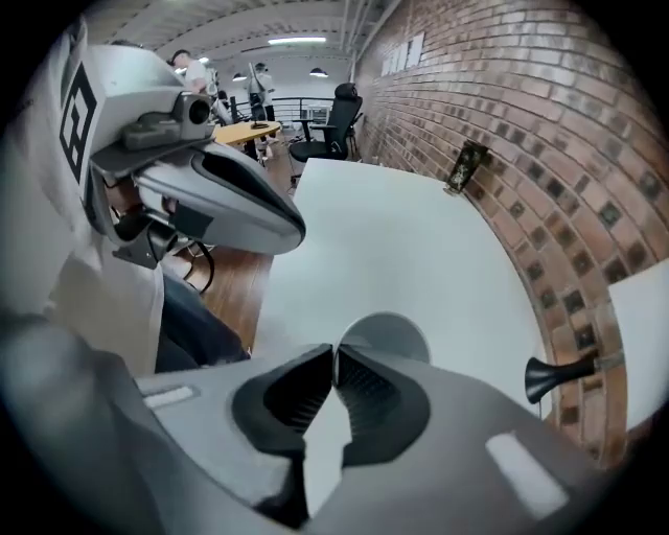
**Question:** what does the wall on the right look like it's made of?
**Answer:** brick

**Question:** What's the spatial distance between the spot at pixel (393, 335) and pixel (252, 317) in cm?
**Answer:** ~103 cm

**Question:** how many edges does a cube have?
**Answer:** 12 edges

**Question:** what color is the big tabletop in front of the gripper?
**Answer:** white

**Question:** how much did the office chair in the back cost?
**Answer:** can't tell from the photo

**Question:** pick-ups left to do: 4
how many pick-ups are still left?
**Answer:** 4 pick-ups

